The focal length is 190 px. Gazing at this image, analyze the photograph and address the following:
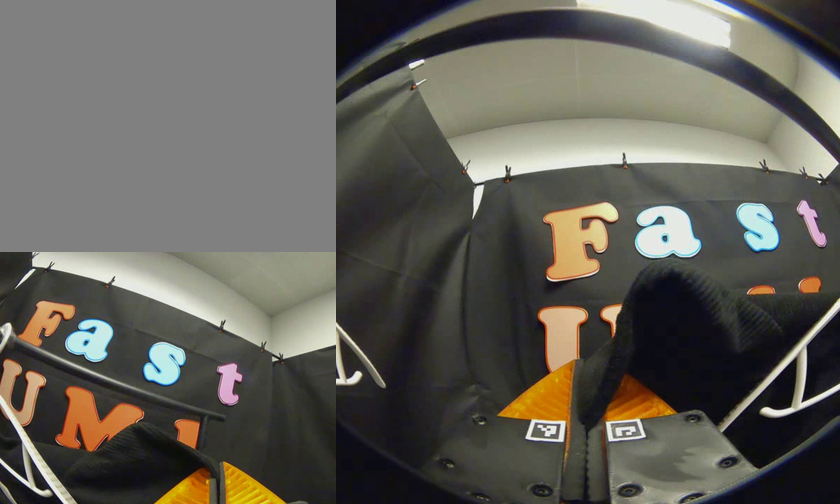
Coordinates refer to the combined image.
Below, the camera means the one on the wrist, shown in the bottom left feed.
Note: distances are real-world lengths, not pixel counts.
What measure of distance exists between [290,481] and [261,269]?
2.536 metres

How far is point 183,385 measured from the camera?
3.116 feet

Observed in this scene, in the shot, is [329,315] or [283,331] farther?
[283,331]

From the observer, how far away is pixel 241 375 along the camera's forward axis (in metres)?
1.070

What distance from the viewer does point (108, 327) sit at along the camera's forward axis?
943 millimetres

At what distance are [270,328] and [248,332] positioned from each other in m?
0.530

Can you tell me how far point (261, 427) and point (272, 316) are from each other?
217.3 cm

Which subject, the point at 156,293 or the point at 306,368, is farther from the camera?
the point at 156,293

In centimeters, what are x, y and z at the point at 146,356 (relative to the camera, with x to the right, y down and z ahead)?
(-11.8, -12.6, 95.1)

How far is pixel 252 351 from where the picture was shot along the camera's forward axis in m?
1.172

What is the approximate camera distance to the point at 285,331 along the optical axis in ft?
6.299

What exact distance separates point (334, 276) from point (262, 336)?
1493mm

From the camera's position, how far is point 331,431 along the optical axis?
65.5cm

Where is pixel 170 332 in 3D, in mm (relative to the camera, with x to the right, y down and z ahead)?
(7, -304, 1044)

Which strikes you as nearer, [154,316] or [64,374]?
[64,374]

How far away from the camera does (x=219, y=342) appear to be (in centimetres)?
111.2

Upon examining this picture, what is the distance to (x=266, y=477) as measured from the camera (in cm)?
81.7
